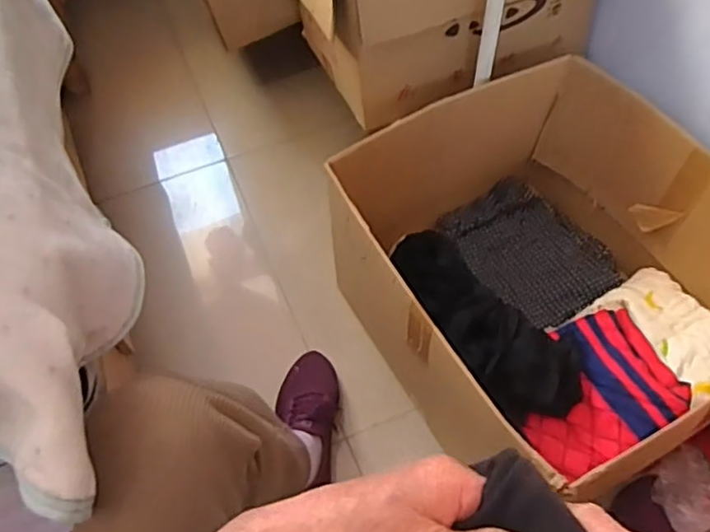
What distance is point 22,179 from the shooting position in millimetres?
425

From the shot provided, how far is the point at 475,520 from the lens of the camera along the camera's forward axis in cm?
30.1

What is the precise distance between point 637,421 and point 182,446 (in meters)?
0.575

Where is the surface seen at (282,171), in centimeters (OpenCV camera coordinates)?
(-15.9, -20.8, 140.7)

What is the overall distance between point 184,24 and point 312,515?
3.944ft

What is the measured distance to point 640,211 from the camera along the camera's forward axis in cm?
90.2

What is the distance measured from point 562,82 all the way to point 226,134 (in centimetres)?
69.2

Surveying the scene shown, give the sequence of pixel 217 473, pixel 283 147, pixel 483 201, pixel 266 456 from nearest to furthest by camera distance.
pixel 217 473 → pixel 266 456 → pixel 483 201 → pixel 283 147

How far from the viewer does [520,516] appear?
298 millimetres

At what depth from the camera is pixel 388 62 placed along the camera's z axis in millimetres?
872

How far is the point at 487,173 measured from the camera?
40.75 inches

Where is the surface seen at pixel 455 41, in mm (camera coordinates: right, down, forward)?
(138, -310, 882)

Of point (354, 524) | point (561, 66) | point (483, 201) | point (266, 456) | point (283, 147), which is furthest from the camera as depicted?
point (283, 147)

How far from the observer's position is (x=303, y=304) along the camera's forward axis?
157.6 cm

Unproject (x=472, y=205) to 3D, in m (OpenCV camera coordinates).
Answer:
(0.196, -0.101, 1.065)

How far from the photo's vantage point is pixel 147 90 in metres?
1.266

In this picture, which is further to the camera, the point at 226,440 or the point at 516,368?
the point at 516,368

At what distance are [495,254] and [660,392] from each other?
0.326 meters

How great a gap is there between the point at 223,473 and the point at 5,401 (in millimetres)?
161

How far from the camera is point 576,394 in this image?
822mm

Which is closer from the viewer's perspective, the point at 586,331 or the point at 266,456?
the point at 266,456

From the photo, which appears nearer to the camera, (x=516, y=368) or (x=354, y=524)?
(x=354, y=524)

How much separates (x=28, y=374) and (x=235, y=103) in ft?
3.331
